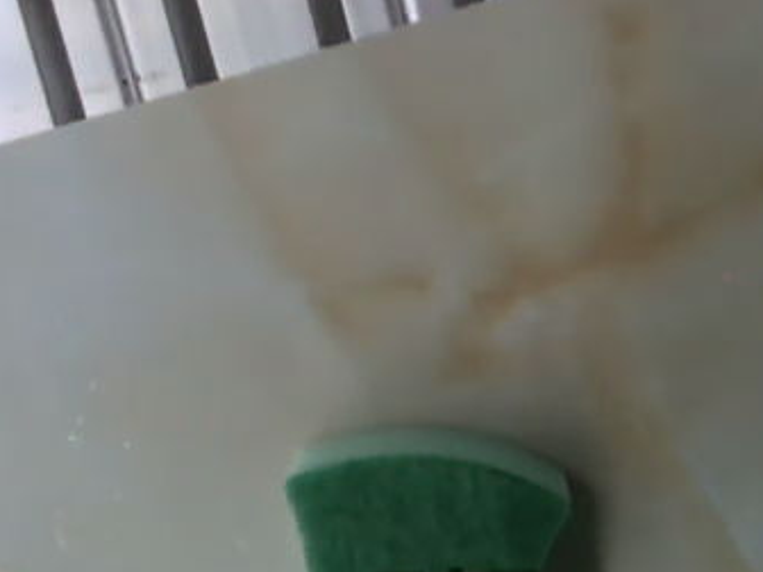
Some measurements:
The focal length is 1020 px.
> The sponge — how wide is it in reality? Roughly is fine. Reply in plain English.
Around 4 cm across.
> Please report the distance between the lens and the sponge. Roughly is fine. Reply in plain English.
Somewhere near 28 cm.
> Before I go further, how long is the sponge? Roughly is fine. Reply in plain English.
7 cm or so.
